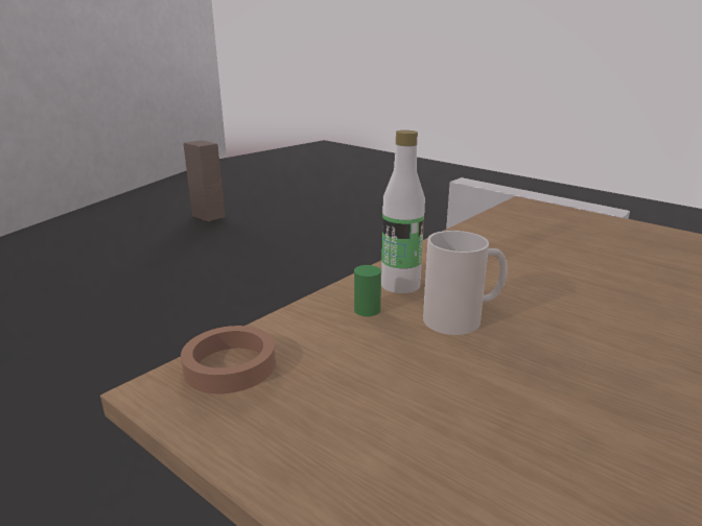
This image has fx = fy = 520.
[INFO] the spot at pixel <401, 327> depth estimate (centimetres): 68.4
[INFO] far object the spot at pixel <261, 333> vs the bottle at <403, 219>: bottle at <403, 219>
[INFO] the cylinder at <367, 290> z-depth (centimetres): 69.5
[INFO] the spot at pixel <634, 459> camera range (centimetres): 46.1
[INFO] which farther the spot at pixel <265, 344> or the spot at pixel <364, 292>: spot at pixel <364, 292>
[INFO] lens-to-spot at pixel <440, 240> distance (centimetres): 68.8
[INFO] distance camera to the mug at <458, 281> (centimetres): 63.5
